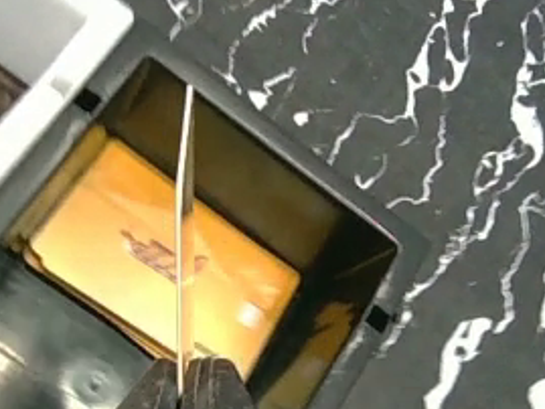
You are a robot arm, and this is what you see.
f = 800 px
the spot at pixel (7, 140) range from camera: 9 inches
additional distance the spot at pixel (337, 138) beyond the spot at pixel (227, 243): 2 inches
depth at the spot at pixel (296, 61): 14 inches
